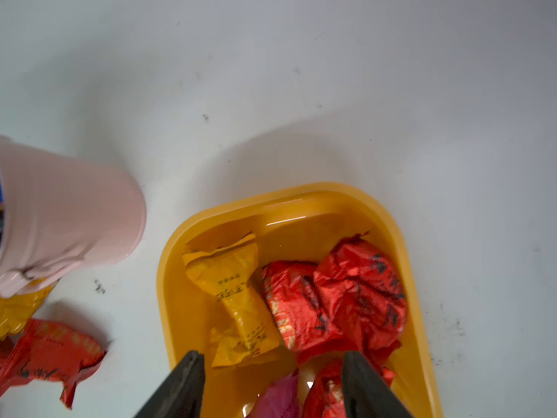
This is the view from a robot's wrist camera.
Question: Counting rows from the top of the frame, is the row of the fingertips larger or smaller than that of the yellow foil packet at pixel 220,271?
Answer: larger

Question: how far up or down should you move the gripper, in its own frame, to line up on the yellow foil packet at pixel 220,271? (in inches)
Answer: down: 0.8

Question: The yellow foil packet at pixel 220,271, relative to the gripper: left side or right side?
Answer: left

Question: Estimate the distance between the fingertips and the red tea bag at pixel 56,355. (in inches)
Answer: 9.5

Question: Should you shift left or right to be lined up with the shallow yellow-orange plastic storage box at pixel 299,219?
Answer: right

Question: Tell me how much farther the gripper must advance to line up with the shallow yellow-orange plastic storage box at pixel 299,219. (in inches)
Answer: 5.3

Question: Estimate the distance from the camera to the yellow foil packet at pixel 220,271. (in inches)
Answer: 7.0

